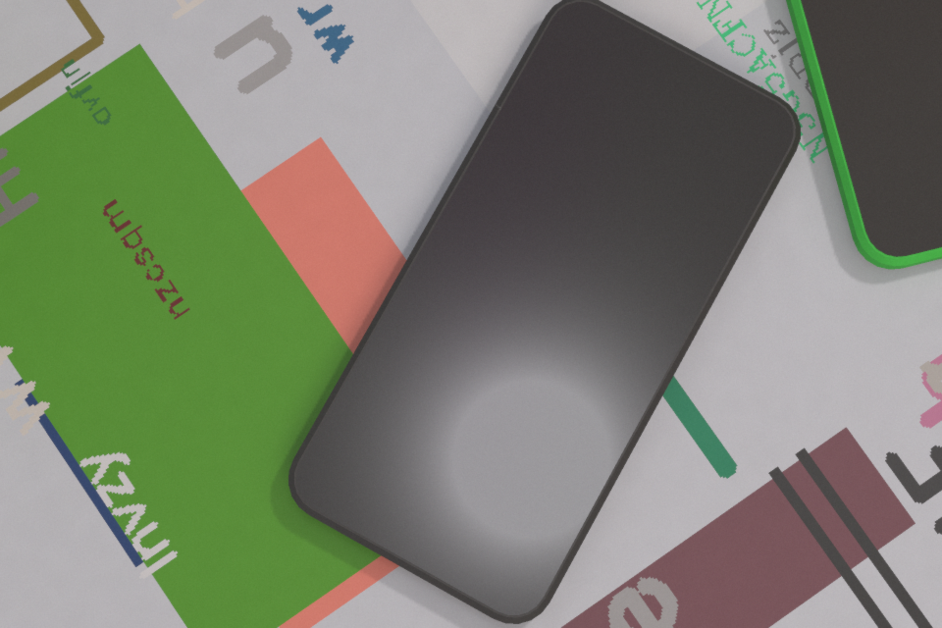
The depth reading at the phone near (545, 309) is 469 mm.
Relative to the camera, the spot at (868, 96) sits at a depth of 476 mm.
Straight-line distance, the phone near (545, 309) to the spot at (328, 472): 64 mm.
